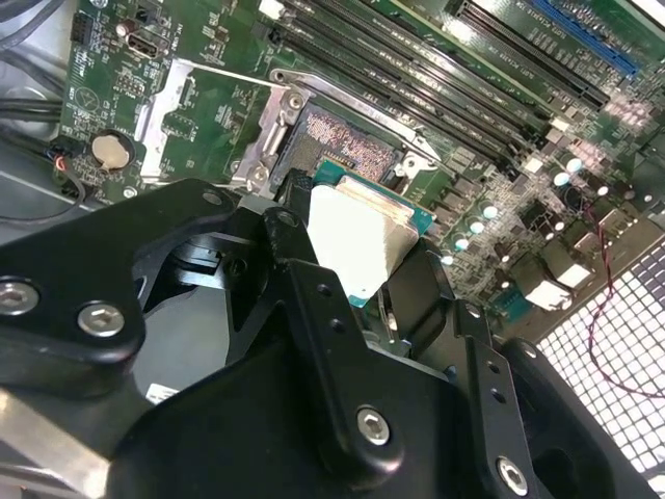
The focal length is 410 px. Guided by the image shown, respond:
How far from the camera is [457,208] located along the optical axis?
0.245 meters

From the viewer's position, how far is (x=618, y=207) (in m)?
0.231

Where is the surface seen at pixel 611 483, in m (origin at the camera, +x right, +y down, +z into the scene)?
(0.056, 0.047, 0.081)

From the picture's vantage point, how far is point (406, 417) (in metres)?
0.076

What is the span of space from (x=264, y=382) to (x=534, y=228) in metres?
0.221

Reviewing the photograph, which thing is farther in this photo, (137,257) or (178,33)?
(178,33)

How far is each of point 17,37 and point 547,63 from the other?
8.76 inches

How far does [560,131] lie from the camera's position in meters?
0.201

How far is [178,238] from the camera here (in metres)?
0.089

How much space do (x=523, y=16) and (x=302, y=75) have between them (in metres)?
0.105

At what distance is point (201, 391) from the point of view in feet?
0.207

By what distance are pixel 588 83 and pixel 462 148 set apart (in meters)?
0.064

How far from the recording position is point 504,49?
0.633 feet

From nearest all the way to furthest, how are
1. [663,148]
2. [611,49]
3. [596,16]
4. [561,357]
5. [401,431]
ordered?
[401,431] < [596,16] < [611,49] < [663,148] < [561,357]

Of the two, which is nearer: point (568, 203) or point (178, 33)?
point (178, 33)

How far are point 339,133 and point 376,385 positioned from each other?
0.171 metres

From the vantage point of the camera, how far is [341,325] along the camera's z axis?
80 millimetres

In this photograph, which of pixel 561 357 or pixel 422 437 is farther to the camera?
pixel 561 357

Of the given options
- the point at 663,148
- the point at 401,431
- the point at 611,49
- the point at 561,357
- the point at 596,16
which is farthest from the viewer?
the point at 561,357

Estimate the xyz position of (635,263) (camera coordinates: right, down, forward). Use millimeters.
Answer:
(166, 9, 222)

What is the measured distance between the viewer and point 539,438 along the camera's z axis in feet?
0.323

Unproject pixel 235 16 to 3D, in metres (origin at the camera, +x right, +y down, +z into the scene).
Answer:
(-0.044, -0.108, 0.190)
